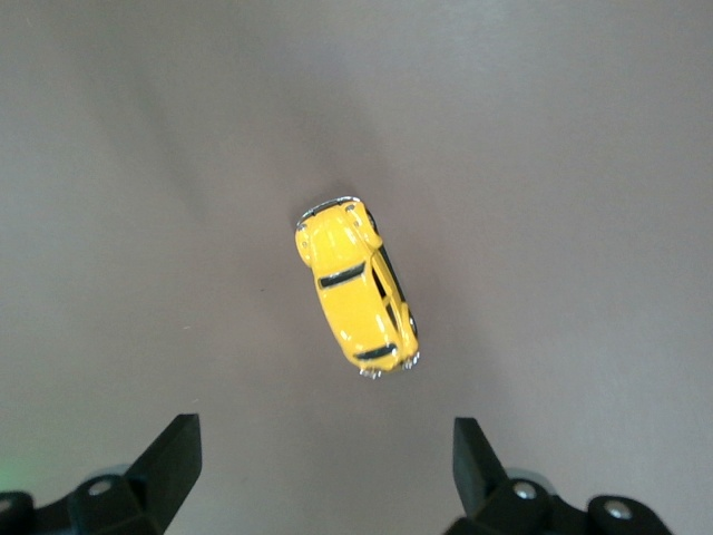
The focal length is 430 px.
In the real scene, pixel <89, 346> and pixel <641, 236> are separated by 38 centimetres, point to point.
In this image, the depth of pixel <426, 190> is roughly 25 centimetres.
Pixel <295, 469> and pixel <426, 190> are 22 centimetres apart.
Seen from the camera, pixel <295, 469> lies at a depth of 32 centimetres.
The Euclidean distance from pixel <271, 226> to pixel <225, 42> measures 11 centimetres.
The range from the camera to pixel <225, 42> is 25 centimetres.
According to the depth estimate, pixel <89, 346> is 32 centimetres from the camera.
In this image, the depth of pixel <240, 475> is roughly 33 centimetres.
